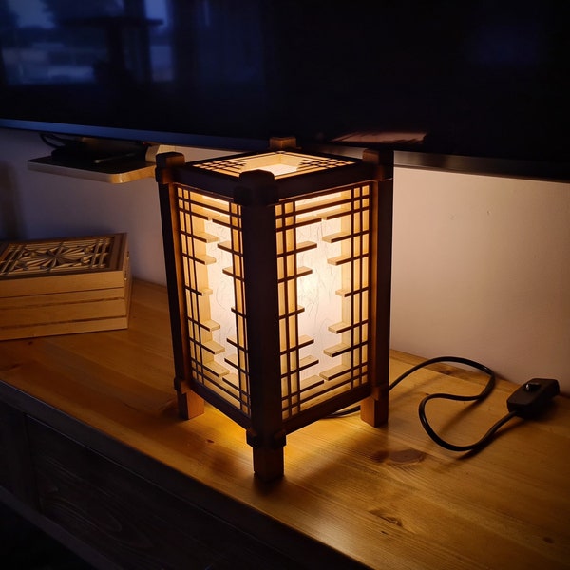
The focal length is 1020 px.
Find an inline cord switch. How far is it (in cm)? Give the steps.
Location: (532, 396)
Edge pixels: (509, 410), (558, 383)
Size in pixels = √((558 − 509)² + (410 − 383)²) = 56 px
True size ≈ 5.6 cm
Depth = focal length × true size / size in pixels = 1020 × 5.6 / 56 = 102.0 cm
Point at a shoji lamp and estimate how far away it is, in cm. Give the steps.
Location: (279, 288)
Edge pixels: (271, 145), (282, 473)
Size in pixels = √((282 − 271)² + (473 − 145)²) = 328 px
True size ≈ 30.1 cm
Depth = focal length × true size / size in pixels = 1020 × 30.1 / 328 = 93.6 cm
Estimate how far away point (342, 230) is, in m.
0.930
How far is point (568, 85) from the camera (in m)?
0.898
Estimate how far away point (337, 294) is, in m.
0.940
